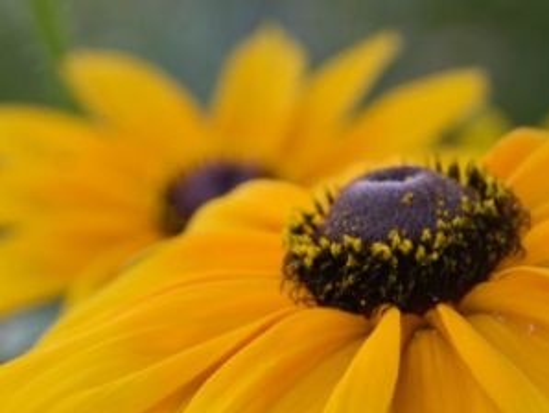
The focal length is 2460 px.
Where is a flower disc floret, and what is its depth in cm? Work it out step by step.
Position in the image: (404, 238)
Opposite edges: (286, 266), (525, 211)
Size in pixels = √((525 - 286)² + (266 - 211)²) = 245 px
Actual size ≈ 2.1 cm
Distance = focal length · actual size / size in pixels = 2460 · 2.1 / 245 = 21.1 cm
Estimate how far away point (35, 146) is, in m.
0.284
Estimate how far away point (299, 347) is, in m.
0.203
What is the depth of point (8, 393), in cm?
20.6
